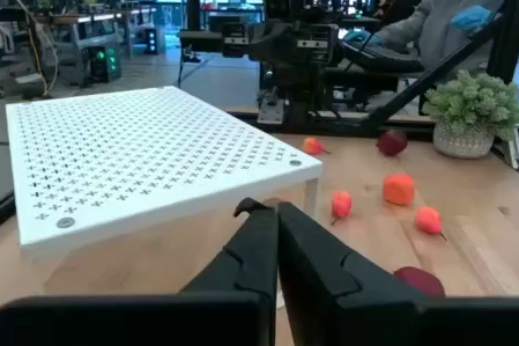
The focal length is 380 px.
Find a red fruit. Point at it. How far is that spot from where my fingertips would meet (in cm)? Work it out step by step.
Where the fingertips would meet: at (273, 215), depth ≈ 11.0 cm
Red fruit: at (393, 140), depth ≈ 65.7 cm
Forward = object depth − fingertip depth = 65.7 − 11.0 = 54.7 cm
Right of the fingertips ≈ 26.3 cm
Down from the fingertips ≈ -3.5 cm
Total distance = √(forward² + right² + down²) = √(54.7² + 26.3² + (-3.5)²) = 60.8 cm
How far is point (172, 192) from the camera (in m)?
0.251
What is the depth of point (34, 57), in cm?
445.0
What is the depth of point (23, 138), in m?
0.340
